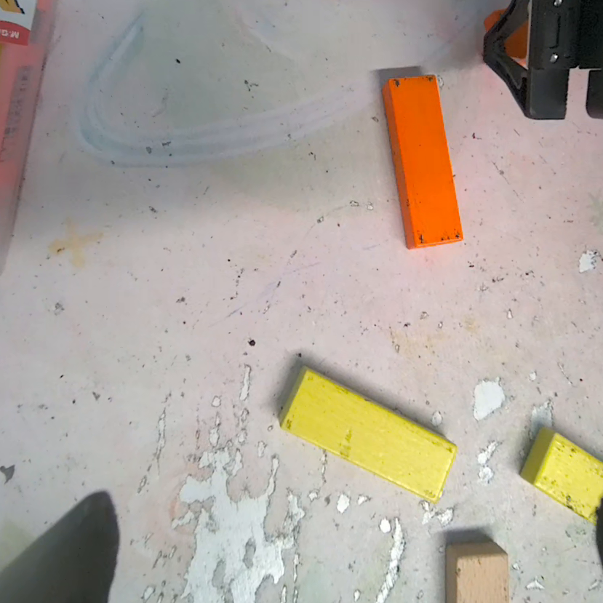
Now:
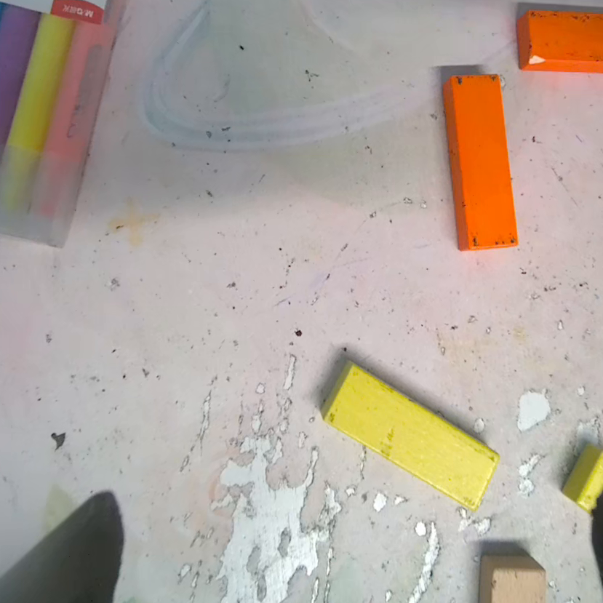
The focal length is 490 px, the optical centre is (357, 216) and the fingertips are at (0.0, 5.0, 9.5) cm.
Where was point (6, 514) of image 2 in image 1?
out of view
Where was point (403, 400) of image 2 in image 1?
[359, 400]
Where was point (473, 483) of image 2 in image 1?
[433, 475]
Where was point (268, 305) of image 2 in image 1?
[219, 318]
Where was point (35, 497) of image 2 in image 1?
out of view
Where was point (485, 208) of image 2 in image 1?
[430, 205]
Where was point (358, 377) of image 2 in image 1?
[313, 381]
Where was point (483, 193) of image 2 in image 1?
[427, 191]
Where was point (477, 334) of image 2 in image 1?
[430, 329]
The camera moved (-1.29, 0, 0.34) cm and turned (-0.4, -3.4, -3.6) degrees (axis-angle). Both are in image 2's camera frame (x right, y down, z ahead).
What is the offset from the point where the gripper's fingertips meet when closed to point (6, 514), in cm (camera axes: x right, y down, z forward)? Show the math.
Same point in image 1: out of view, so can't triangulate
Depth by eye ≈ 22.3 cm
Right of the camera ≈ -16.0 cm
Down from the camera ≈ 12.7 cm
From the fingertips = (right, down, depth) - fingertips = (-16.0, 12.7, 22.3) - (0.0, 5.0, 9.5) = (-16.0, 7.7, 12.8) cm
Would the fingertips close on that exact spot? no
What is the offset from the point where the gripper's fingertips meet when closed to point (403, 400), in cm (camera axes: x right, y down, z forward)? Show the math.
Same point in image 1: (359, 400)
Lens distortion: small
Without the rotation = (359, 400) rotated by (0.4, 3.4, 3.6) degrees = (377, 397)
Parallax in x = 377 - 403 = -26 px
Pixels from centre = 377 - 357 = 20 px
Depth = (focal length × move right - pixels from centre × move ahead) / parallax = (490 × (-1.29) - 20 × 0.34) / (-26) = (-632.1 - 6.8) / (-26) = -638.9 / (-26) = 24.6 cm
Right of the camera ≈ 2.3 cm
Down from the camera ≈ 8.6 cm
From the fingertips = (right, down, depth) - fingertips = (2.3, 8.6, 24.6) - (0.0, 5.0, 9.5) = (2.3, 3.6, 15.1) cm
Would the fingertips close on that exact spot? no
